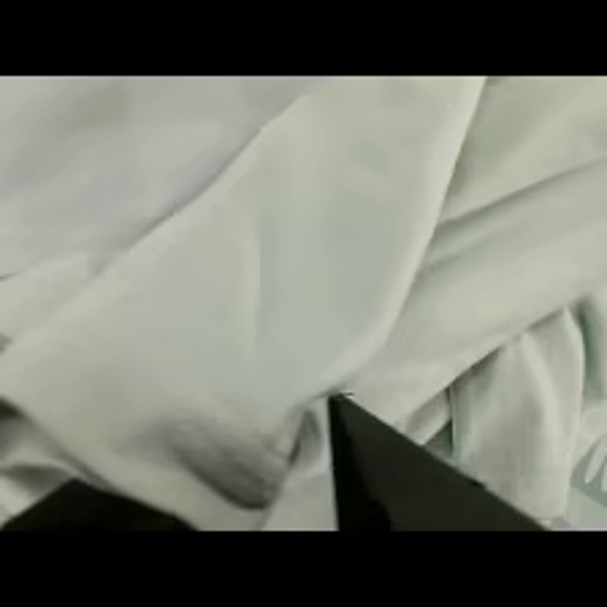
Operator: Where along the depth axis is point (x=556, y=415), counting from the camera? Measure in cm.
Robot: 30.3 centimetres.
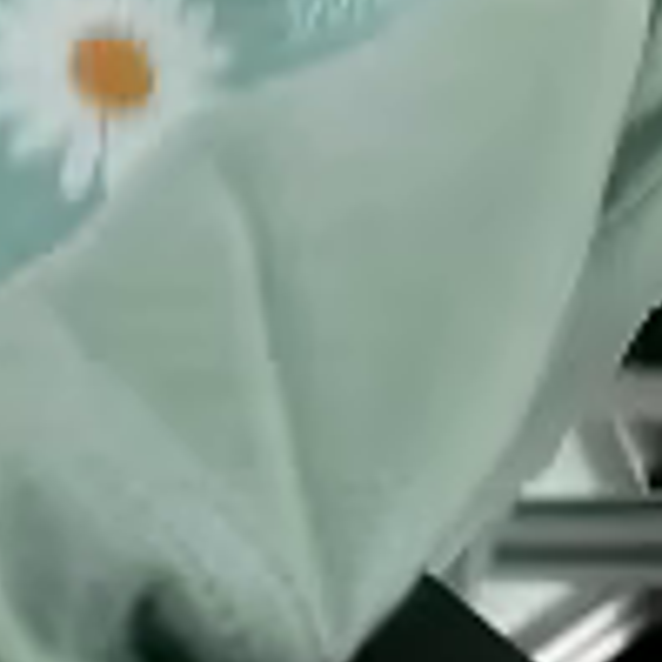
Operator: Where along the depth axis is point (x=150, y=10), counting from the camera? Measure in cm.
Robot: 67.3 centimetres.
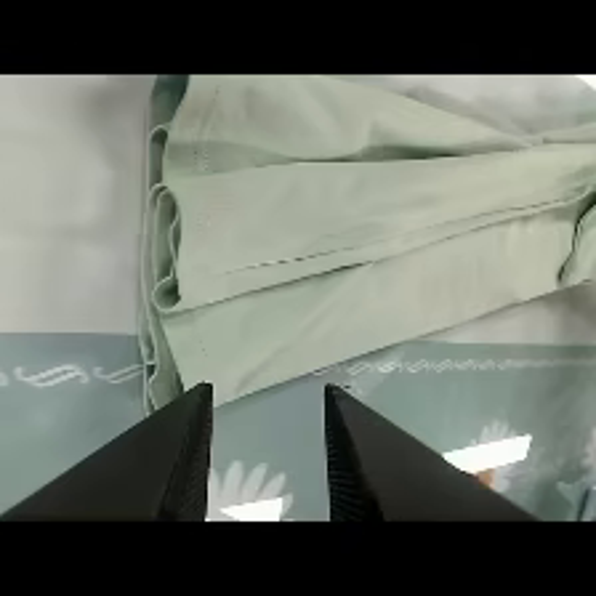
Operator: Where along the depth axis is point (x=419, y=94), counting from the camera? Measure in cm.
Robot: 39.4 centimetres.
